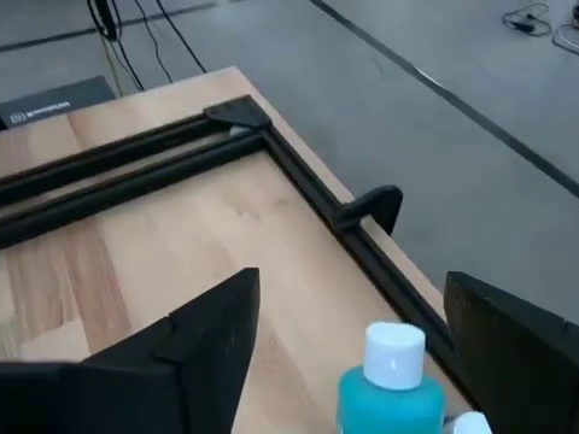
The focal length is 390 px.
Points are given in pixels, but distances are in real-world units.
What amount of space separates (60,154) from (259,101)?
24.2 cm

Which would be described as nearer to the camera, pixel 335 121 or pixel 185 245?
pixel 185 245

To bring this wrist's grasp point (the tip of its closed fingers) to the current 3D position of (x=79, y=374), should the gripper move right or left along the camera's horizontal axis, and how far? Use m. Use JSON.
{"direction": "left", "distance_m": 0.039}

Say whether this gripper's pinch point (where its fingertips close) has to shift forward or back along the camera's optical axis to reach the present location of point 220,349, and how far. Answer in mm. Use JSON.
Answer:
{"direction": "back", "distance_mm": 32}

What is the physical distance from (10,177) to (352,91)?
1.843 m

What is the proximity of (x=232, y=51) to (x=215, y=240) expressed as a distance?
2.189 metres

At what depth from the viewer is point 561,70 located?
2134 mm

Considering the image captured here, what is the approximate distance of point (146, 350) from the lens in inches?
2.50

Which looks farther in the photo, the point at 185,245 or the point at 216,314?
the point at 185,245

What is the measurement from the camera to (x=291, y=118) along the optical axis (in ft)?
6.203

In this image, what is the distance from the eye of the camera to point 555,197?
151.8cm

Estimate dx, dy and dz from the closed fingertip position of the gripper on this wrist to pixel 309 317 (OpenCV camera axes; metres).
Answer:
(-0.001, 0.065, 0.221)

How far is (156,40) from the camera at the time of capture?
2.386 meters

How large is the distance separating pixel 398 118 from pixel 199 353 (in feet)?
6.415

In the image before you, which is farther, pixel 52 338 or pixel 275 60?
pixel 275 60

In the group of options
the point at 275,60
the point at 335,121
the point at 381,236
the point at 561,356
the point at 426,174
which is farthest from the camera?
the point at 275,60

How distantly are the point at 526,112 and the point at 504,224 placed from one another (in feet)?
2.644

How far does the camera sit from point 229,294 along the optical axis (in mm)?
88

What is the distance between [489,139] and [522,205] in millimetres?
411

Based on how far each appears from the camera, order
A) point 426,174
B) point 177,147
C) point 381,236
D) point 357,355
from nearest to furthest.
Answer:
point 357,355
point 381,236
point 177,147
point 426,174

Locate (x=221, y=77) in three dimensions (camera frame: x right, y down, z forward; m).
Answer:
(-0.095, -0.197, 0.561)

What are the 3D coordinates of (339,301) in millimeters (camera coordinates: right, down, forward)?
(44, 74, 337)

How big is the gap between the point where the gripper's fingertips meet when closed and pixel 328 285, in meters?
0.245

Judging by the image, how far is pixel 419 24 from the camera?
98.62 inches

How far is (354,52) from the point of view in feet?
7.515

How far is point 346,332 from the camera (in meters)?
0.320

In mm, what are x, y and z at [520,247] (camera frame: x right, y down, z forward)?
(842, 112, 1364)
